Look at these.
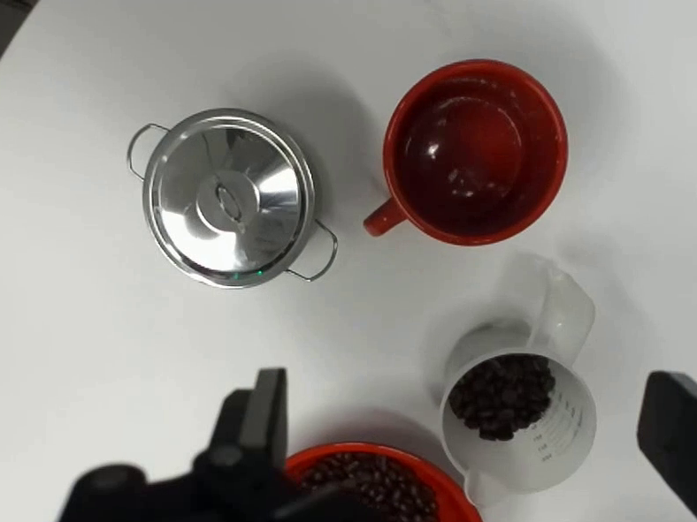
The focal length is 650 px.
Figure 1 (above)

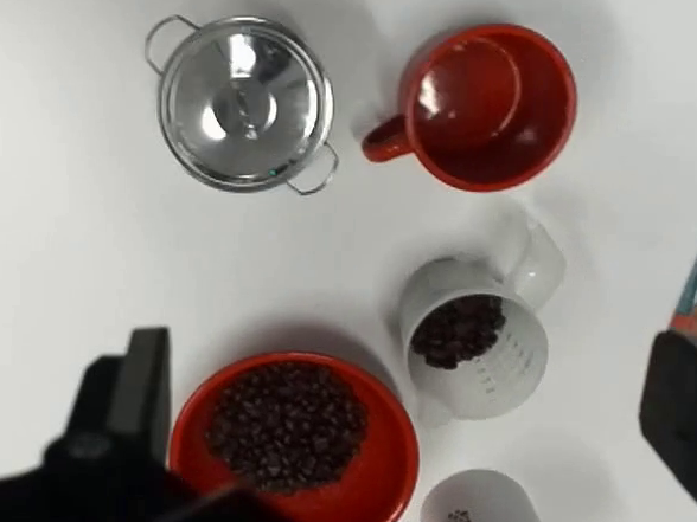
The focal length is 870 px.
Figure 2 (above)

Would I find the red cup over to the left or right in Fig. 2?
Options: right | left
right
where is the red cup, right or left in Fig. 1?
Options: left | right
right
